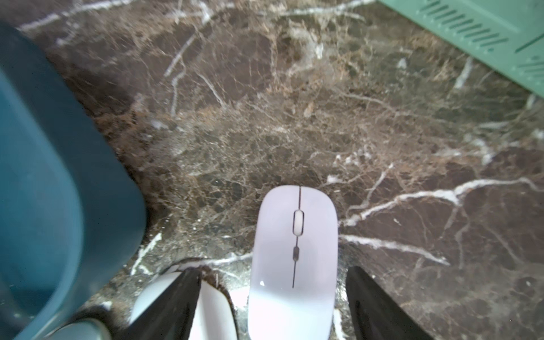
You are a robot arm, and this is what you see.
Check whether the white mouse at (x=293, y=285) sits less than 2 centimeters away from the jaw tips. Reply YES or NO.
NO.
